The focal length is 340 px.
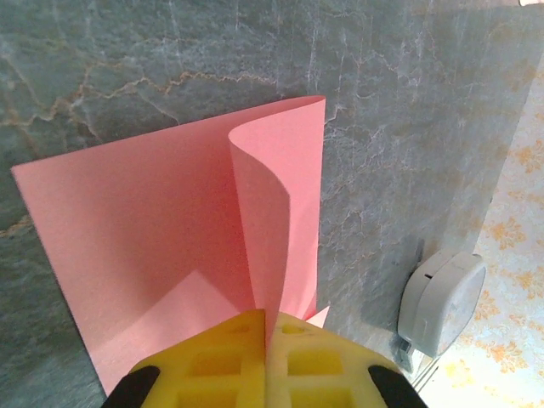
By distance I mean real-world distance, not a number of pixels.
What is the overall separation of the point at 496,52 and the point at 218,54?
343mm

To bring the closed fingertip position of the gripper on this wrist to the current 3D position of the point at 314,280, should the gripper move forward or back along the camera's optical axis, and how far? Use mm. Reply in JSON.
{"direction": "forward", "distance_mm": 76}

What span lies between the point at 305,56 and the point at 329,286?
0.397ft

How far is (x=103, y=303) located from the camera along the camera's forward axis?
0.086 meters

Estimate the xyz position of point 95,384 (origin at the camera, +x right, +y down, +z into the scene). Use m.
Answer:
(-0.048, 0.050, 0.093)

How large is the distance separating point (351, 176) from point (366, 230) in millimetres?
49

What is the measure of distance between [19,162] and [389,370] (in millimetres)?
82

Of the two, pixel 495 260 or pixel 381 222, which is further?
pixel 495 260

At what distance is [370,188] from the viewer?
0.190 meters

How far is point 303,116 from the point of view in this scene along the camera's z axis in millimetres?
124

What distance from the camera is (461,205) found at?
0.395 metres

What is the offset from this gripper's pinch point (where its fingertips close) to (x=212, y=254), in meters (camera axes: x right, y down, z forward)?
(-0.019, -0.019, 0.015)

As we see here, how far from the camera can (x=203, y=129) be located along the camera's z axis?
0.094m

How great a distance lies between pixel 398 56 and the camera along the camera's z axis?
0.563 ft

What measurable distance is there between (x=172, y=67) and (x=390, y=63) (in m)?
0.125

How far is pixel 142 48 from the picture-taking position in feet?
0.252

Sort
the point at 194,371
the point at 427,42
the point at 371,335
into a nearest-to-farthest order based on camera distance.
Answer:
the point at 194,371 < the point at 427,42 < the point at 371,335

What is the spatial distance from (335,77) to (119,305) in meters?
0.114

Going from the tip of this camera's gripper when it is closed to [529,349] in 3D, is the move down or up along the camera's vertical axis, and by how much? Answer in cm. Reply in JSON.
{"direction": "down", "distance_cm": 21.7}

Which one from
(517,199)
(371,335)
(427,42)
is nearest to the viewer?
(427,42)

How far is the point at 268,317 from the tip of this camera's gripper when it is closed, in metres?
0.011

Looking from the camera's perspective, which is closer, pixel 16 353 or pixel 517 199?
pixel 16 353

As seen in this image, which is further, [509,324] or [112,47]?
[509,324]

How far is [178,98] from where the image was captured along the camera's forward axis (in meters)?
0.087

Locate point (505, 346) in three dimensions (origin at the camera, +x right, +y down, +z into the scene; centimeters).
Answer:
(42.8, 25.5, 59.6)

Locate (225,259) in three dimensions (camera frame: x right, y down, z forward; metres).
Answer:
(-0.014, 0.019, 0.113)

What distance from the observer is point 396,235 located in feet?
0.810
